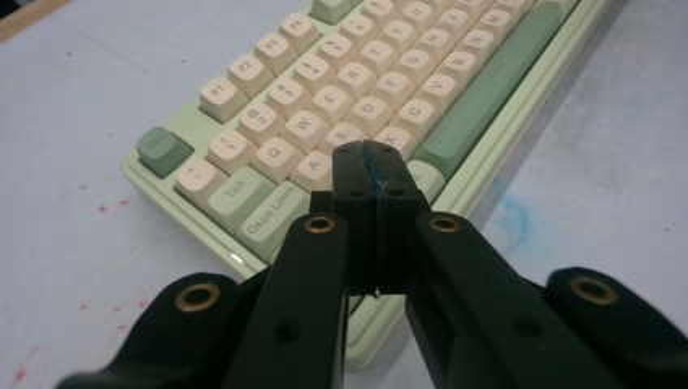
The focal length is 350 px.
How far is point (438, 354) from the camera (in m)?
0.069
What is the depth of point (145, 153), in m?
0.153
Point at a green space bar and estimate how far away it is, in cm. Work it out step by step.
Position in the image: (445, 148)
Opposite edges: (477, 74), (509, 98)
Span in the image = sqrt((509 - 477)^2 + (98 - 74)^2) = 40 px
Physical span ≈ 1.8 cm
Distance from the camera = focal length * physical span / span in the image = 350 * 1.8 / 40 = 15.8 cm
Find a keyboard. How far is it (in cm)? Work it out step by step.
Position in the image: (425, 76)
Opposite edges: (132, 181), (575, 54)
Span in the image = sqrt((575 - 132)^2 + (181 - 54)^2) = 461 px
Physical span ≈ 23.0 cm
Distance from the camera = focal length * physical span / span in the image = 350 * 23.0 / 461 = 17.5 cm
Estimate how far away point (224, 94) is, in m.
0.167
